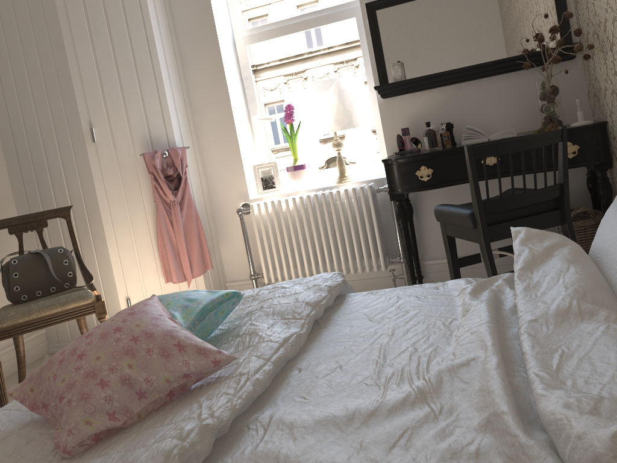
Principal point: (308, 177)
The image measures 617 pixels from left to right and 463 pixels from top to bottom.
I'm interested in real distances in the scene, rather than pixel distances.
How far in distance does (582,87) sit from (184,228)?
2.43 m

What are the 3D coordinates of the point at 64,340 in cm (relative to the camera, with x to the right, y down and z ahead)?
(-151, 101, 329)

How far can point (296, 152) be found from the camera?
3.49 m

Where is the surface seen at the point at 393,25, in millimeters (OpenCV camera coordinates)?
(501, -894, 3123)

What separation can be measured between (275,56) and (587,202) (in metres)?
2.13

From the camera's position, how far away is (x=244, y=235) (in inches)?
136

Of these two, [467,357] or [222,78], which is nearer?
[467,357]

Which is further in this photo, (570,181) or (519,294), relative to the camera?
(570,181)

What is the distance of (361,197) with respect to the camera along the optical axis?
314 cm

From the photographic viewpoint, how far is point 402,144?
308cm

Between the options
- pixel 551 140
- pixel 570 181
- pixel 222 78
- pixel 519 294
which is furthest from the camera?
pixel 222 78

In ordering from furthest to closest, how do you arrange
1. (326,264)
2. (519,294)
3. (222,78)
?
(222,78) > (326,264) > (519,294)

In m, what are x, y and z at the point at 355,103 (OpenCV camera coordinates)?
(0.31, -0.49, 3.50)

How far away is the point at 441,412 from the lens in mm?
897

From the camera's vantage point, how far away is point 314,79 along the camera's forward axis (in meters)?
3.57

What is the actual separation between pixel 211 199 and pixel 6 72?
1.45m

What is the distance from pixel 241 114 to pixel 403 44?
46.5 inches

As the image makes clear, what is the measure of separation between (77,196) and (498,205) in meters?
2.35

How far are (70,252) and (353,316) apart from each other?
181 centimetres

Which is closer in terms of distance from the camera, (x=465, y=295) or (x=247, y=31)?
(x=465, y=295)

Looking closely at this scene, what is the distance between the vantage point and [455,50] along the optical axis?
9.97 ft

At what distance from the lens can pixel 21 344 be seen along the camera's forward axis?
2718mm

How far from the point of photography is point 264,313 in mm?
1453
